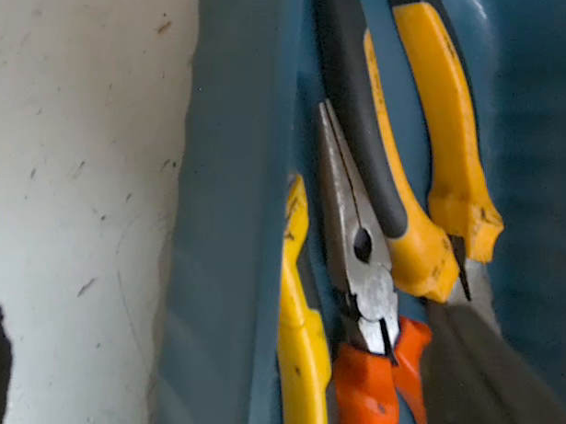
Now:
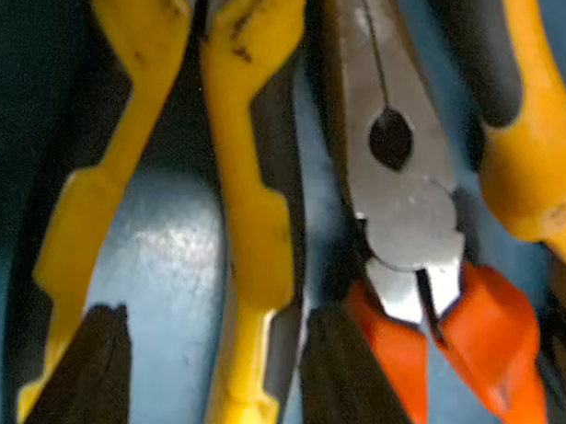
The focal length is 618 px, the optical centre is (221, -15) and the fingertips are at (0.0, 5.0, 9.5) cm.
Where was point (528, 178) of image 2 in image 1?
[416, 261]
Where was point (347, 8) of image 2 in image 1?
[338, 177]
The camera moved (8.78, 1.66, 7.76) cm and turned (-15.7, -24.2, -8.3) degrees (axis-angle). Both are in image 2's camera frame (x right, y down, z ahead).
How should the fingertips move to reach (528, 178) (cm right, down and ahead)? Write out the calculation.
In image 1: (416, 261)
Lens distortion: small
With the camera's turn undone = (416, 261) rotated by (15.7, 24.2, 8.3) degrees = (689, 163)
Parallax in x = 689 - 528 = 161 px
Pixels from centre = 689 - 221 = 468 px
Depth = (focal length * move right - pixels from centre * move ahead) / parallax = (618 * 8.78 - 468 * 7.76) / 161 = (5426.04 - 3631.68) / 161 = 1794.36 / 161 = 11.1 cm
Right of the camera: about 5.5 cm
Down from the camera: about 3.3 cm
From the fingertips = (right, down, depth) - fingertips = (5.5, 3.3, 11.1) - (0.0, 5.0, 9.5) = (5.5, -1.7, 1.6) cm
Between the fingers? no
